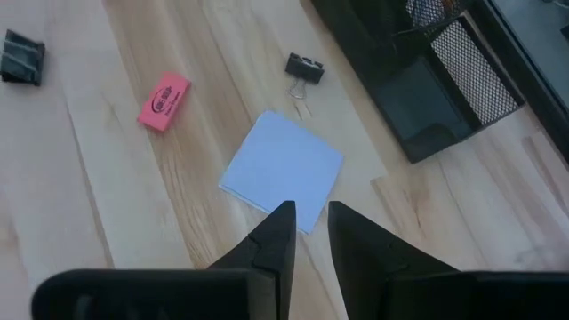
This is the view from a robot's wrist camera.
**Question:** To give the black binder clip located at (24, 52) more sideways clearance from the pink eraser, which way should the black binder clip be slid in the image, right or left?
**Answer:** Left

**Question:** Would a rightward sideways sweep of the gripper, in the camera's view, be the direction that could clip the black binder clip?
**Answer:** No

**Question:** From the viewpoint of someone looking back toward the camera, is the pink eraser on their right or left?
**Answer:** Right

